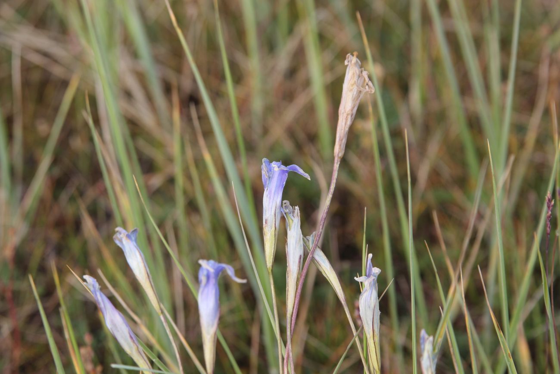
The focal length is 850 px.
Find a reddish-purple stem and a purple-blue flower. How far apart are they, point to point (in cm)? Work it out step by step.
Reddish-purple stem: at (313, 251), depth: about 26.9 cm
Purple-blue flower: at (274, 202), depth: about 27.2 cm
Offset in the image plane: about 2.0 cm
Depth offset = 27.2 - 26.9 = 0.3 cm
Total distance = sqrt(offset in the image plane^2 + depth offset^2) = sqrt(2.0^2 + 0.3^2) = 2.0 cm
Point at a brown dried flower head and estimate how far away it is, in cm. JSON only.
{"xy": [350, 100], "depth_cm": 27.1}
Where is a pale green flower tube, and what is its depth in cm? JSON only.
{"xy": [292, 255], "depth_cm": 26.8}
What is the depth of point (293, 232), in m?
0.269
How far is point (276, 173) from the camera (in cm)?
27.3
